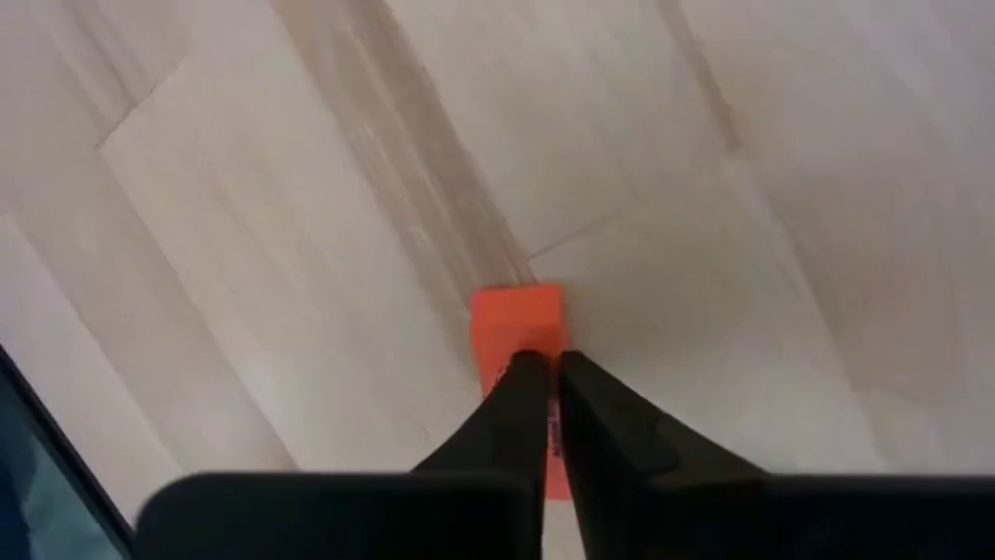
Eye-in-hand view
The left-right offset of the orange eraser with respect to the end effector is 6mm to the left.
